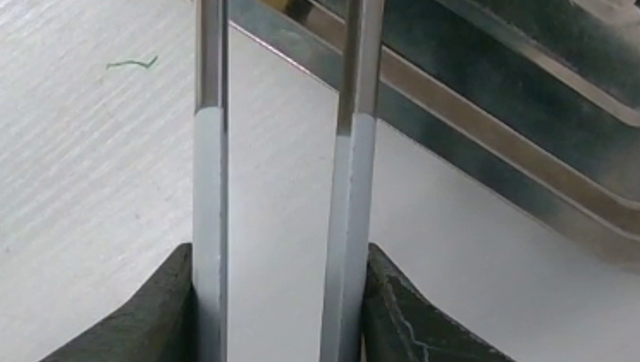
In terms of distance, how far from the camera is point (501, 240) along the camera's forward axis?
246mm

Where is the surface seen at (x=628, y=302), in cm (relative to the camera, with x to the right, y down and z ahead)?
(10.2, 4.0, 24.9)

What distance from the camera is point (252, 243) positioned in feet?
0.81

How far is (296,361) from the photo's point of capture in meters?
0.25

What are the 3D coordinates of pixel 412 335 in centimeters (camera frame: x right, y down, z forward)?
(1.2, 2.0, 9.6)

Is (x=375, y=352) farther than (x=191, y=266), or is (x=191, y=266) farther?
(x=191, y=266)

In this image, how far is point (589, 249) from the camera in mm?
236

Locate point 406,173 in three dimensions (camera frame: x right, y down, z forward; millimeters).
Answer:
(28, -3, 243)

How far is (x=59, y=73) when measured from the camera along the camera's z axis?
23.7 cm

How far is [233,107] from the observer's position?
0.24 meters

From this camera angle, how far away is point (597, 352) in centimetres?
25.3

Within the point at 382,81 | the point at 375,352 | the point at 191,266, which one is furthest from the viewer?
the point at 382,81

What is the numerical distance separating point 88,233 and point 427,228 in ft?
0.37

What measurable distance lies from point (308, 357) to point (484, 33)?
0.12 metres

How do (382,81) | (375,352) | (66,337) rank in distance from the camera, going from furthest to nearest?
1. (66,337)
2. (382,81)
3. (375,352)

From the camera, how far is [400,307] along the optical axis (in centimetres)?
10.7

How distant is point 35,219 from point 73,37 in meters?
0.06

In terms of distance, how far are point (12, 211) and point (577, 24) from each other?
0.630 feet

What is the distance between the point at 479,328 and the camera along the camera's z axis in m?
0.25

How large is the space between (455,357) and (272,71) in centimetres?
16.2

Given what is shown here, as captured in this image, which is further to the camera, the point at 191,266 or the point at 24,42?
the point at 24,42

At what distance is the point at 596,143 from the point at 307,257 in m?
0.10

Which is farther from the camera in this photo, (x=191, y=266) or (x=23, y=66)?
(x=23, y=66)
